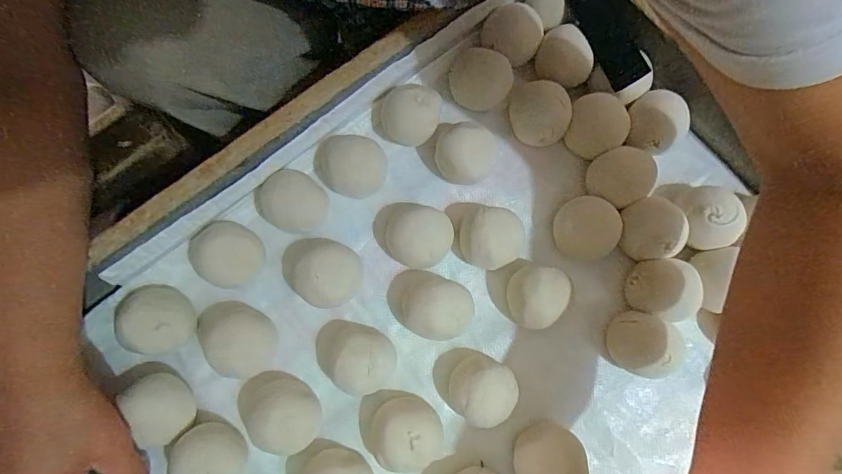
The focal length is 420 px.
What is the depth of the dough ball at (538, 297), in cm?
35.8
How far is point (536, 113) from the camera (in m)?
0.365
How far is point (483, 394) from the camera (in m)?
0.324
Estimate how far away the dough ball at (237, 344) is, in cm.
34.5
